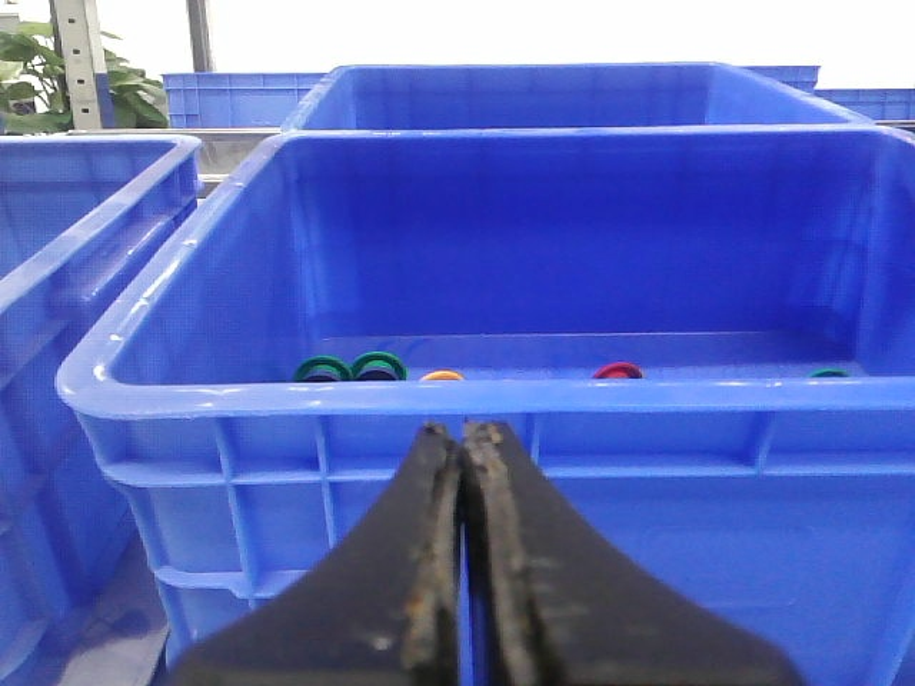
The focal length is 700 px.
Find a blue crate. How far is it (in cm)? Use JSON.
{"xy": [561, 93], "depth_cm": 78.7}
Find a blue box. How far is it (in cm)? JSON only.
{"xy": [725, 257], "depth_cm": 52.1}
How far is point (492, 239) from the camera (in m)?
0.511
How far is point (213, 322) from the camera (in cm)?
31.9
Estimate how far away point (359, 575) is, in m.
0.071
